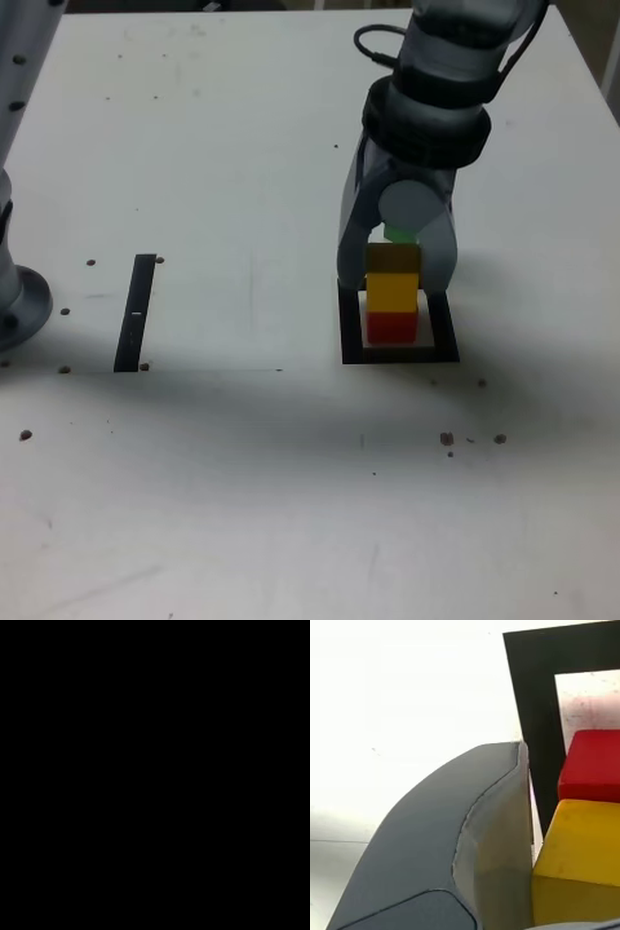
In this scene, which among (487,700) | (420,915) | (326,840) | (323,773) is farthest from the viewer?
(326,840)

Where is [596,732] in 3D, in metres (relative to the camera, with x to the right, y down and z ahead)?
(0.054, -0.017, 0.179)

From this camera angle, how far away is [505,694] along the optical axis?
7.38 inches

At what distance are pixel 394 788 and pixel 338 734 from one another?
0.038 meters

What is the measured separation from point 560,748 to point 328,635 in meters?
0.110

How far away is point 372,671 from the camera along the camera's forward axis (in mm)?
204

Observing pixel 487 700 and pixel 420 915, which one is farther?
pixel 487 700

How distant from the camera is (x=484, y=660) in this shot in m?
0.183

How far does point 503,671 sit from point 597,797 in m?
0.066

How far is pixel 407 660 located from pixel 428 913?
0.143 metres

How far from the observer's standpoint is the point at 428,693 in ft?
0.658

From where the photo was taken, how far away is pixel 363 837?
27.0 cm

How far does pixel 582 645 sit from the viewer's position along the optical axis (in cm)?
16.5

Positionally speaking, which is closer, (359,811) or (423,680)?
(423,680)

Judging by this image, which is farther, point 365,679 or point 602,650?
point 365,679

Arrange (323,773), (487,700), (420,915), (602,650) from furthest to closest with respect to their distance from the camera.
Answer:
(323,773)
(487,700)
(602,650)
(420,915)

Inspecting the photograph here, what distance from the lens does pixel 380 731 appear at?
0.727 ft

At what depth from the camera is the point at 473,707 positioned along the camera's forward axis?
0.197m

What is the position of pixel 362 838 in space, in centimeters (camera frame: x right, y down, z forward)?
(-5.9, 3.7, 27.1)

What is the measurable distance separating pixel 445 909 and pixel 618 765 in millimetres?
105

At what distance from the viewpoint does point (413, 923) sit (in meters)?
0.071

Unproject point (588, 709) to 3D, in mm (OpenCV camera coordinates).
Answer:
(50, -27, 178)
